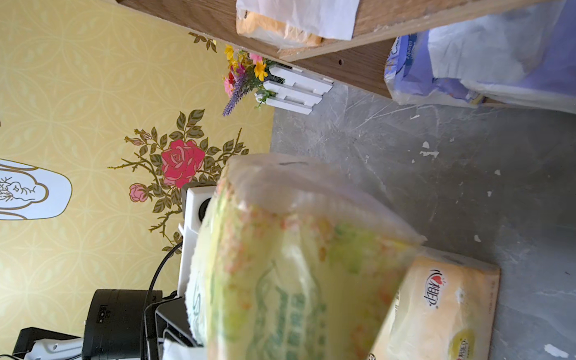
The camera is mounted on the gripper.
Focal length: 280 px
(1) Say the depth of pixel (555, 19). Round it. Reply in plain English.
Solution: Maybe 6 inches.
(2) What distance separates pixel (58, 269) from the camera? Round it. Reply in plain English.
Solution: 25 inches, roughly.
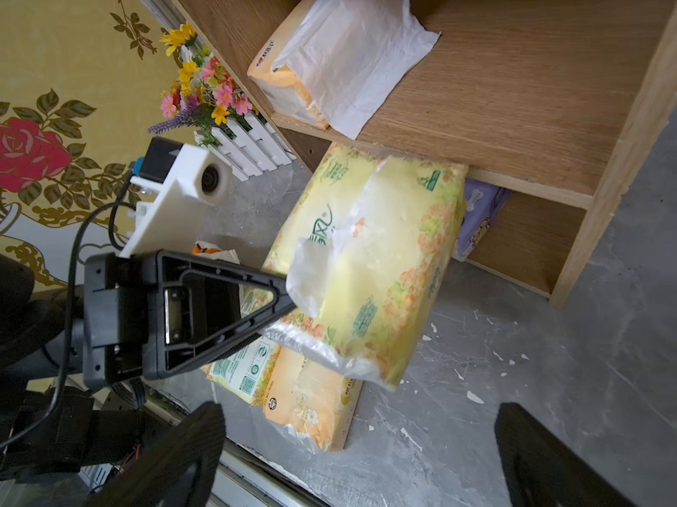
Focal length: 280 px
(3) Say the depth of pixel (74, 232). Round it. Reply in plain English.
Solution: Maybe 24 inches.
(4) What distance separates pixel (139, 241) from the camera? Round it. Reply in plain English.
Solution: 7 inches, roughly.
